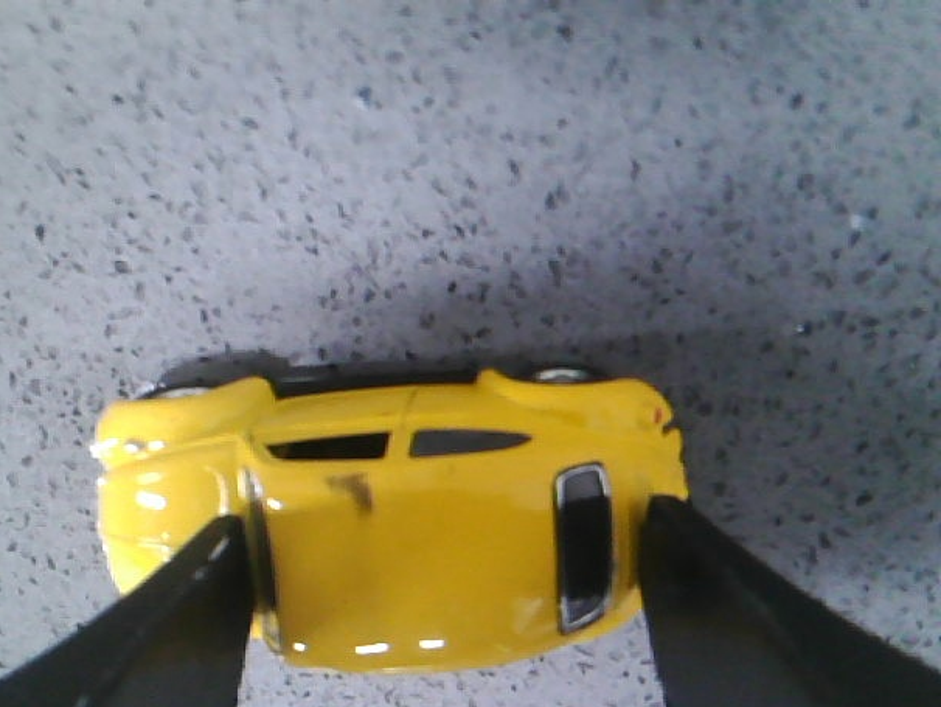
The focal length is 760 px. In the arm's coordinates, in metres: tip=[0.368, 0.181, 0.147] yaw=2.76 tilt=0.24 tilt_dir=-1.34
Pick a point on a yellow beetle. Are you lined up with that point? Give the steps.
Yellow beetle: at (441, 521)
Spot straight below the gripper: (458, 565)
Gap right in the image ~ -0.001 m
Gap up in the image ~ 0.009 m
Image right, in the arm's axes = (cos(yaw), sin(yaw)) = (cos(2.76), sin(2.76)) = (-0.928, 0.372)
Image up, in the arm's axes = (-sin(yaw), cos(yaw)) = (-0.372, -0.928)
Move = gap right * image right + gap up * image up = -0.001 * (-0.928, 0.372) + 0.009 * (-0.372, -0.928) = (-0.002, -0.009) m
Target = tip + move = (0.368, 0.181) + (-0.002, -0.009) = (0.366, 0.172) m
Length of the move = sqrt((-0.002)**2 + (-0.009)**2) = 0.009 m
Lined up (within 0.02 m)? 0.009 < 0.02, so yes
